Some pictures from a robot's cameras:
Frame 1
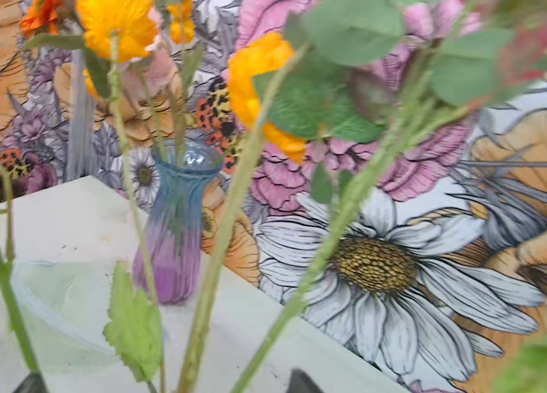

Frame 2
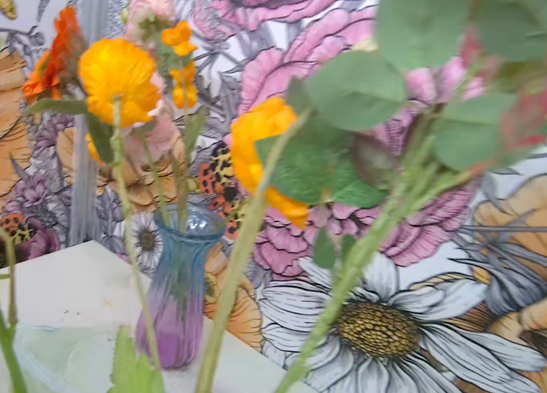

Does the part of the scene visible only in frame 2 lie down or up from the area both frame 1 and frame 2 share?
up
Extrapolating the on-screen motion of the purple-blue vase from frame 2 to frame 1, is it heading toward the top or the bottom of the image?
the top
